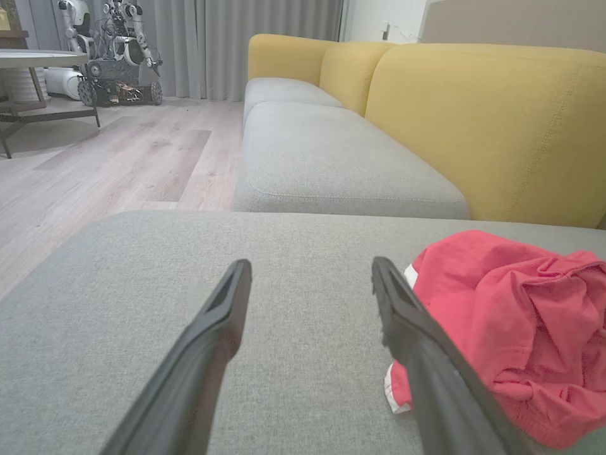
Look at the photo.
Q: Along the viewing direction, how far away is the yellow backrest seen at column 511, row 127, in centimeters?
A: 68.4cm
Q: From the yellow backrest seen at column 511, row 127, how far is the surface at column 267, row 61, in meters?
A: 2.497m
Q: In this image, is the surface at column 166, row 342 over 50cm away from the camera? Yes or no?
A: no
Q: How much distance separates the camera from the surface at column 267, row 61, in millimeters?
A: 2723mm
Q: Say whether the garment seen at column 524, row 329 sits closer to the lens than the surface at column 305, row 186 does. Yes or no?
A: yes
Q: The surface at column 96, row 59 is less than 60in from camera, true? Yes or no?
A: no
